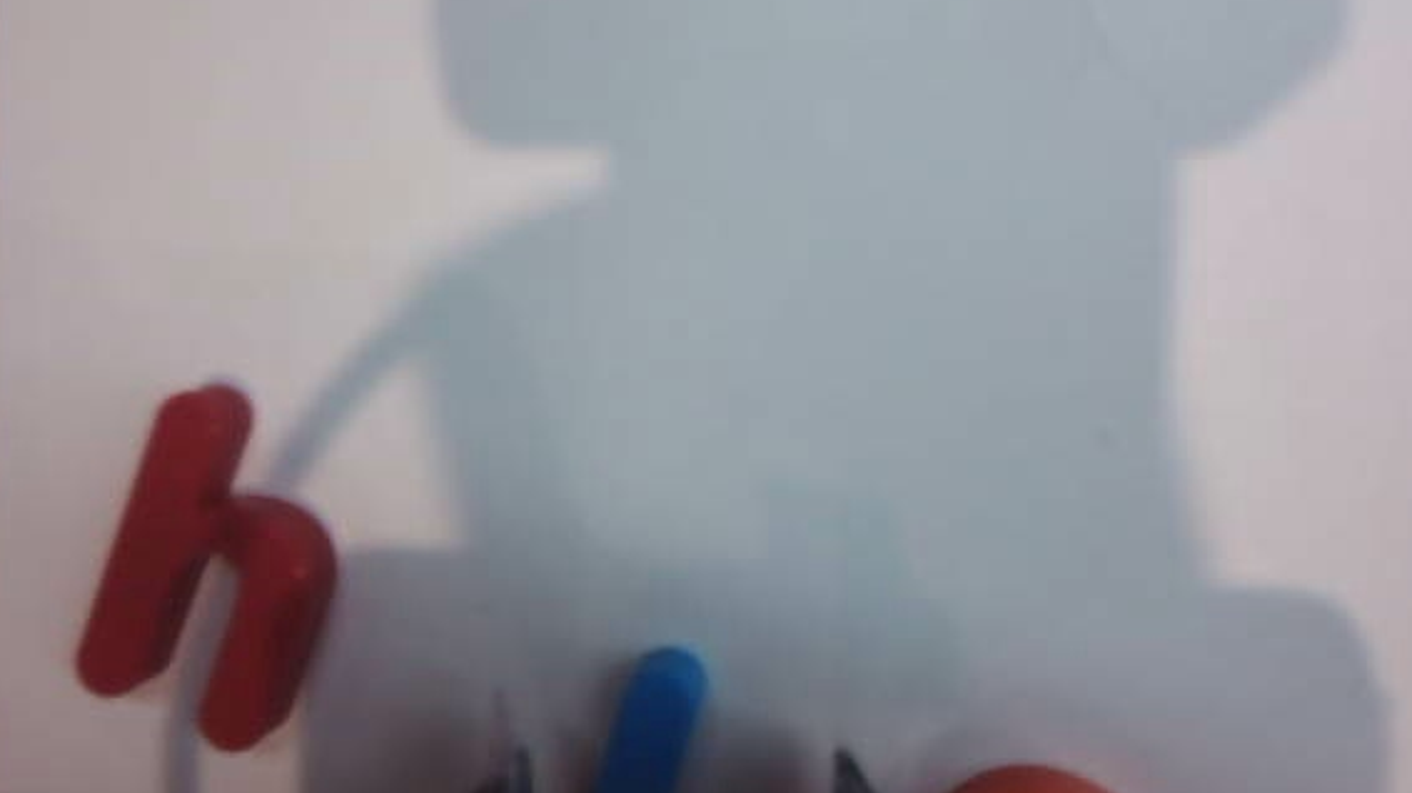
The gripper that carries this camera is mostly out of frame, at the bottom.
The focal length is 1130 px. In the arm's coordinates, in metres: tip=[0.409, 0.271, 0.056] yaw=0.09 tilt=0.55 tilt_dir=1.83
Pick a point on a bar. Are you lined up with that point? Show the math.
Bar: pixel (632, 791)
Going straight down, the gripper lands at: (697, 738)
Offset right in the picture: about -0.006 m
Offset up in the picture: about -0.004 m
Picture right, in the arm's axes = (cos(yaw), sin(yaw)) = (cos(0.09), sin(0.09)) = (0.996, 0.090)
Picture up, in the arm's axes = (-sin(yaw), cos(yaw)) = (-0.090, 0.996)
Move = offset right * picture right + offset up * picture up = -0.006 * (0.996, 0.090) + (-0.004) * (-0.090, 0.996) = (-0.006, -0.005) m
Goal = tip + move = (0.409, 0.271) + (-0.006, -0.005) = (0.403, 0.266) m
Length of the move = sqrt((-0.006)^2 + (-0.005)^2) = 0.008 m
Lined up (within 0.02 m)? 0.008 < 0.02, so yes
